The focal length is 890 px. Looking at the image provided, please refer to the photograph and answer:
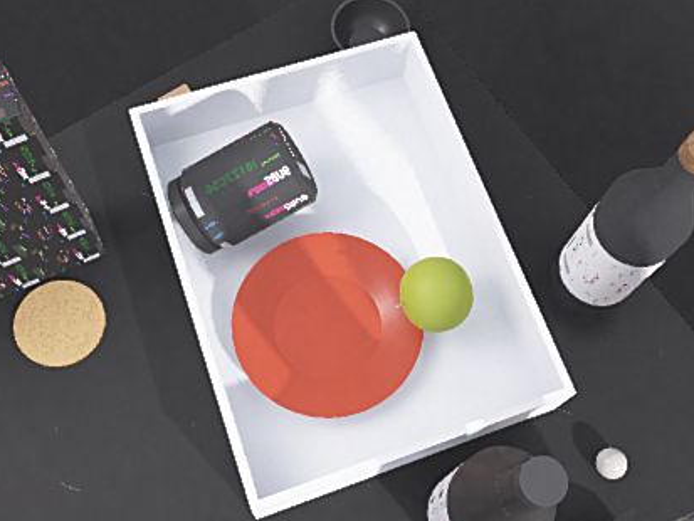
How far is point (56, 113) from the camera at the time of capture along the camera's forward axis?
192.8 cm

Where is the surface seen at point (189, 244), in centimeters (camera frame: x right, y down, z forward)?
(-15.9, -1.6, 90.1)

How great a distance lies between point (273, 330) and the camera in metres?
0.870

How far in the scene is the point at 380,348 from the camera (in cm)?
86.7

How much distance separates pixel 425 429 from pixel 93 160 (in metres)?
0.439

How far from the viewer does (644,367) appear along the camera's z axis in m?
0.880

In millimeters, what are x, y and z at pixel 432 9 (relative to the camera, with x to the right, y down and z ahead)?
(201, -588, 2062)

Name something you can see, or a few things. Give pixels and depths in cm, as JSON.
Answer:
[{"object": "jar", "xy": [242, 189], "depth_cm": 81.7}, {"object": "bowl", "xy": [367, 22], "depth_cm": 99.7}, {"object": "plate", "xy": [325, 325], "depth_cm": 87.4}]

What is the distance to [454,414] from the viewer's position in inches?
33.58

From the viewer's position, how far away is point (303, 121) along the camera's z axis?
95.5 centimetres

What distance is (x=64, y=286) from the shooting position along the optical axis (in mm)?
880

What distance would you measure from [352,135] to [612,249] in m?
0.325

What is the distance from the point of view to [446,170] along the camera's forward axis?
93.6 centimetres
